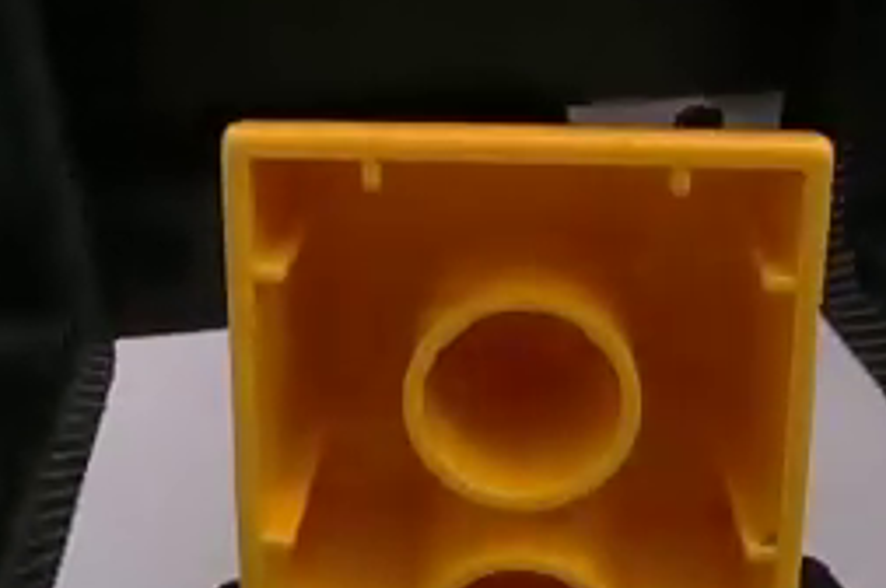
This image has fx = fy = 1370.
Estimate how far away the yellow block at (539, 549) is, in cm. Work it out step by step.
Real size ~ 3.2 cm
Opposite edges: (243, 549), (800, 549)
Size in pixels = 800 - 243 = 557 px
Distance from the camera = focal length * real size / size in pixels = 1370 * 3.2 / 557 = 7.9 cm
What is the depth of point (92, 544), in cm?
38.7
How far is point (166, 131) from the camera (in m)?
0.134
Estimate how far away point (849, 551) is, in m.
0.406
